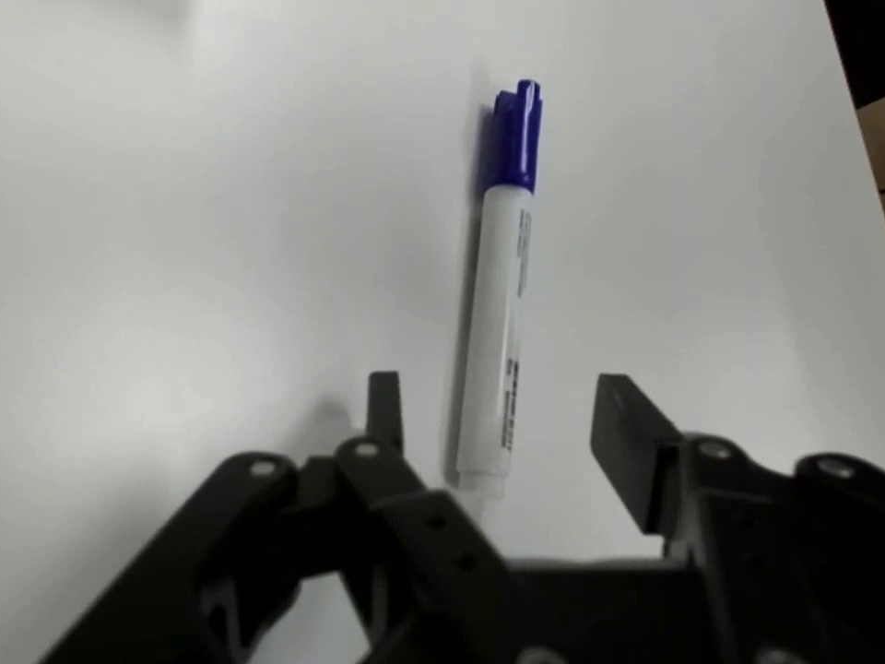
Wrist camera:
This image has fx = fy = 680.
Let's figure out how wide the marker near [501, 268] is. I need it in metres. 0.016 metres
